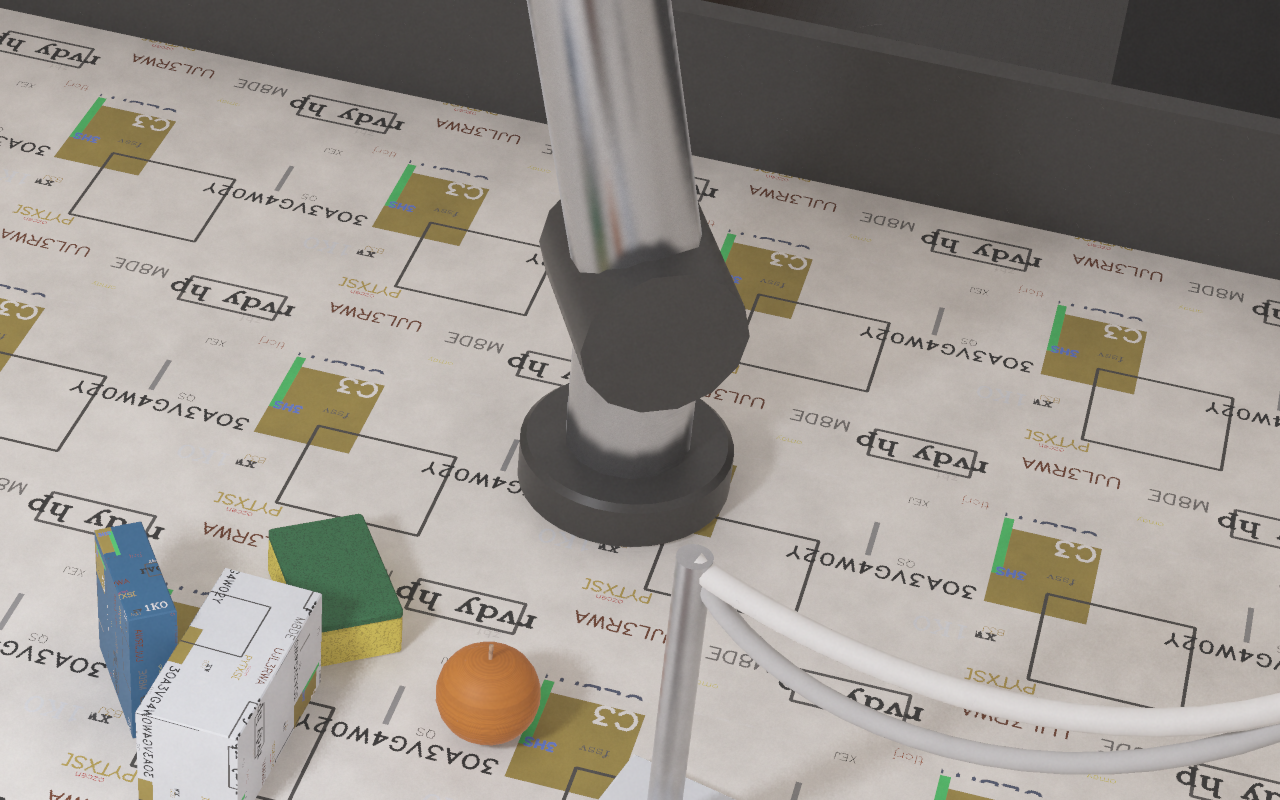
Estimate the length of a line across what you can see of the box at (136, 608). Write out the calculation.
Physical span ≈ 10.1 cm
Edges: (133, 523), (141, 702)
Apparent span = √((141 - 133)² + (702 - 523)²) = 179 px
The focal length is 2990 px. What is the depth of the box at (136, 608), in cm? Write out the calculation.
Distance = focal length · physical span / apparent span = 2990 · 10.1 / 179 = 168.7 cm
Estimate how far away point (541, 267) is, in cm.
206.3
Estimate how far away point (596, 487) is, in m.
1.834
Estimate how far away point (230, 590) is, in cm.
168.4
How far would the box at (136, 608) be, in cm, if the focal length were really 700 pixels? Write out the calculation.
Distance = focal length · physical span / apparent span = 700 · 10.1 / 179 = 39.5 cm
